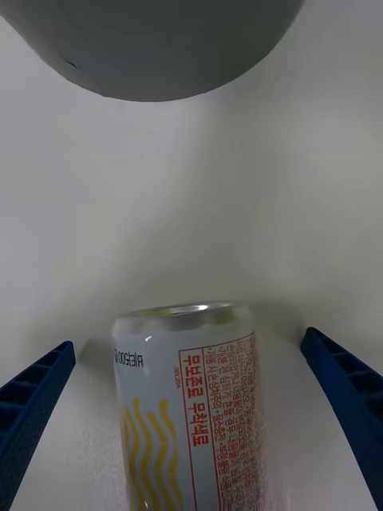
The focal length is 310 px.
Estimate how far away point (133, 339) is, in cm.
9.6
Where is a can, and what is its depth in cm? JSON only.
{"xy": [187, 407], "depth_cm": 9.0}
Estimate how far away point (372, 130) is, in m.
0.146
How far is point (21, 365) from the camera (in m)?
0.146
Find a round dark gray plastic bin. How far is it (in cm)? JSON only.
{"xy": [152, 44], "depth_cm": 11.6}
